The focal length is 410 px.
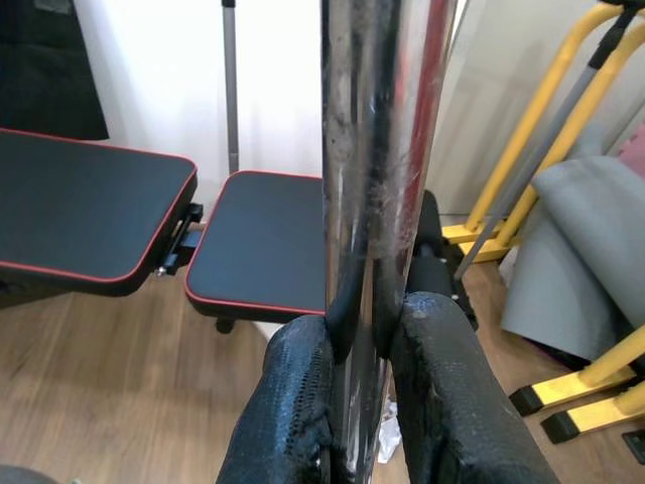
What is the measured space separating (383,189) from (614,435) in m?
1.124

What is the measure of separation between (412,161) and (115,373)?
1.041m

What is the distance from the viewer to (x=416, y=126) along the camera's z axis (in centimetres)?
6.4

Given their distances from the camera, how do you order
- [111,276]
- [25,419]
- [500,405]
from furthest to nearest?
[25,419] → [111,276] → [500,405]

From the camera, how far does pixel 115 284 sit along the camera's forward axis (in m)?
0.535

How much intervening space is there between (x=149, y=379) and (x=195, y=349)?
116mm

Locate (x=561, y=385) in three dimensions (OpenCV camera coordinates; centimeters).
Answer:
(53.0, 33.2, 90.9)

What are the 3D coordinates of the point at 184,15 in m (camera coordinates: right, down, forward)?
(-0.291, -0.460, 0.840)

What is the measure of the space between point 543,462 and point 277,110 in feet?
3.366

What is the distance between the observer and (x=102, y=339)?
97.7cm

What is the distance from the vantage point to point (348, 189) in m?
0.070

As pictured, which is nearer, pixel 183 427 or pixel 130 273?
pixel 130 273

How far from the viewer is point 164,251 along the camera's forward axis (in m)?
0.624

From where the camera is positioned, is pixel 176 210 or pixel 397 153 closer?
pixel 397 153

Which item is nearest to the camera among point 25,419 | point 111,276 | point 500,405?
point 500,405

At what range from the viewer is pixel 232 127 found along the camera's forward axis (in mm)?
869

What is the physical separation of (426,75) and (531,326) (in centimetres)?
106.2

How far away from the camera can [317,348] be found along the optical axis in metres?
0.079

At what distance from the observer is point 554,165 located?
973 millimetres

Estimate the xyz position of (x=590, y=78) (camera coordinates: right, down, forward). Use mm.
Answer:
(548, -329, 842)

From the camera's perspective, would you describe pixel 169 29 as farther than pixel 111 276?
Yes

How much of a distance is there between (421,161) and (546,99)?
117.2 centimetres

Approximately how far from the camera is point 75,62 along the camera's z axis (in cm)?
83.9
